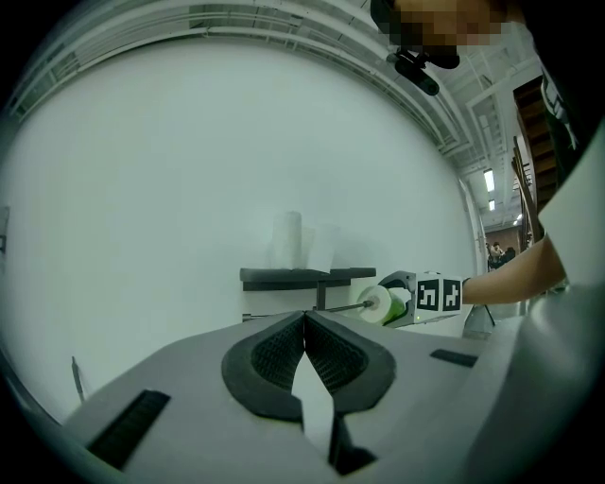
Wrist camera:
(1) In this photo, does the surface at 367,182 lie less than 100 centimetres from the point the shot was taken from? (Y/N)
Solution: Y
